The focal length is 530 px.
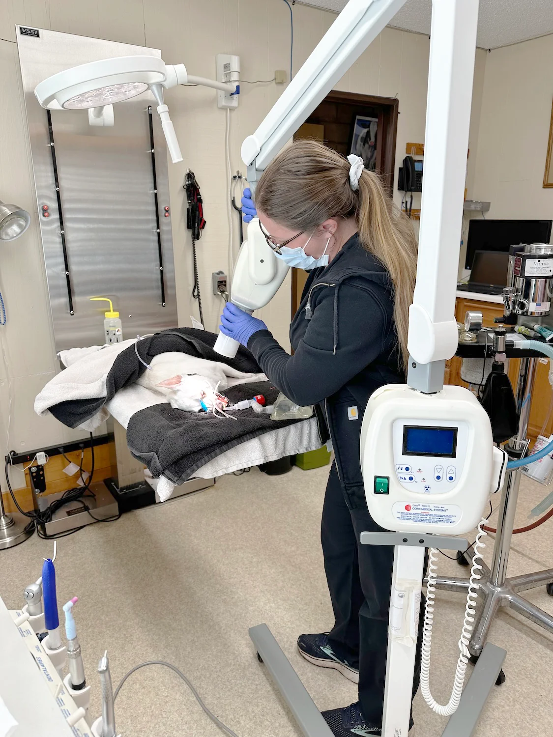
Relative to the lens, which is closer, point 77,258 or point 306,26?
point 77,258

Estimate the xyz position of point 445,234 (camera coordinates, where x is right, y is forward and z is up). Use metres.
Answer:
(0.21, 0.66, 0.17)

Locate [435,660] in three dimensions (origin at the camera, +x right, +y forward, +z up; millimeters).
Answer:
(523, 1740, -961)

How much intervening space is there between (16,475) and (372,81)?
10.0 ft

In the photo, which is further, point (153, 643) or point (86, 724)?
point (153, 643)

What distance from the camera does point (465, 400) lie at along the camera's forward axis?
2.38ft

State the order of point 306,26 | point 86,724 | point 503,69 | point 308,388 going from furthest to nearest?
point 503,69 > point 306,26 > point 308,388 > point 86,724

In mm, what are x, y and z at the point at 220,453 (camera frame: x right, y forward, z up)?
(-136, 1292, -207)

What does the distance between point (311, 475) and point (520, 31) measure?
318 cm

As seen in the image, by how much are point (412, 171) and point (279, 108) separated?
112 inches

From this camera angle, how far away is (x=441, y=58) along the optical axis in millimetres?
612

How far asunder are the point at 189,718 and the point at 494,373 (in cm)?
135

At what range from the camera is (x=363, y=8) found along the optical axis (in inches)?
30.4

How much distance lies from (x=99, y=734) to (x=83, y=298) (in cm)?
209

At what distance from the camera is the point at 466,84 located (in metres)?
0.62

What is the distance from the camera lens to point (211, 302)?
2.96m

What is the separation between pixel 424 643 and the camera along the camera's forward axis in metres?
0.92

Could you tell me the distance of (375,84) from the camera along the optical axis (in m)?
3.33

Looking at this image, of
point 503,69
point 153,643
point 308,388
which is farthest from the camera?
point 503,69

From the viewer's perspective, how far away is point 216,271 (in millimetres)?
2930

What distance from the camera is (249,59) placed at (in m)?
2.79

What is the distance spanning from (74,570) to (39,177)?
1662 millimetres

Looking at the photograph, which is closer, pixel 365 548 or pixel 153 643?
pixel 365 548
